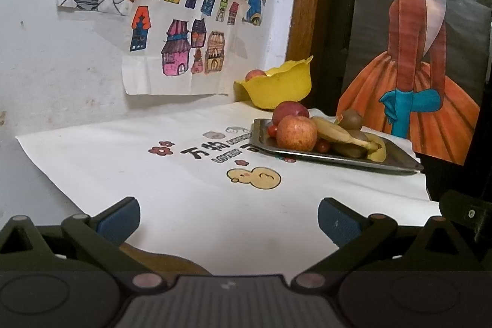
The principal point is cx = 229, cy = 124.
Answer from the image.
Output the position of the kiwi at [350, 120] relative to the camera: x, y, z in mm, axes x right, y down, z forward. (226, -21, 481)
